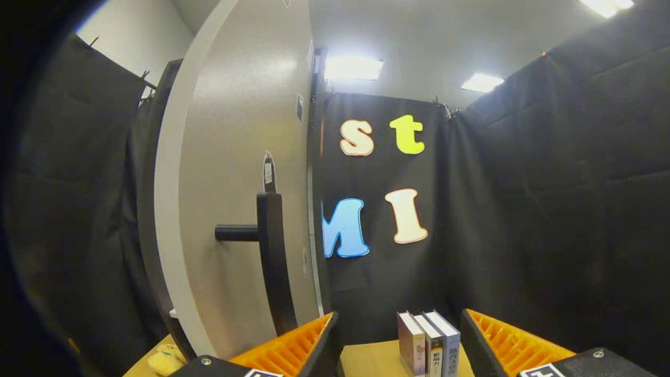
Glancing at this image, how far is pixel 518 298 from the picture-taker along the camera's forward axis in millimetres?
246

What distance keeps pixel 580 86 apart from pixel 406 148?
30.0 cm

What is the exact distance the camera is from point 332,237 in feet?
1.190

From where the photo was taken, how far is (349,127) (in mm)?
419

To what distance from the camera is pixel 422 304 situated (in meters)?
0.342

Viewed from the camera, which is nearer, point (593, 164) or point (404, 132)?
point (593, 164)

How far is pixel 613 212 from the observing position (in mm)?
131

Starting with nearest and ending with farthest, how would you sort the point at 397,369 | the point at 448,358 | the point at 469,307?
the point at 448,358, the point at 397,369, the point at 469,307

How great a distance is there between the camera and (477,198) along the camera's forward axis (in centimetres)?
34.4

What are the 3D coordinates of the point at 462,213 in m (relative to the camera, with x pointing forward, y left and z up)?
(0.356, -0.196, -0.044)

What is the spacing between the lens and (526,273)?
0.790ft

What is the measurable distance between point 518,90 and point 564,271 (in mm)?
278

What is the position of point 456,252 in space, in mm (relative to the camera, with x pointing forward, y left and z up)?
(348, -184, -113)

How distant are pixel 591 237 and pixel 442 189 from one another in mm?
260

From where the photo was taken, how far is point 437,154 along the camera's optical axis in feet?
1.388

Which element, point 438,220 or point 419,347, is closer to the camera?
point 419,347

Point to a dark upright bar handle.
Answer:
[274, 258]

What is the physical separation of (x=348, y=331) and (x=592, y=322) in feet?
1.098
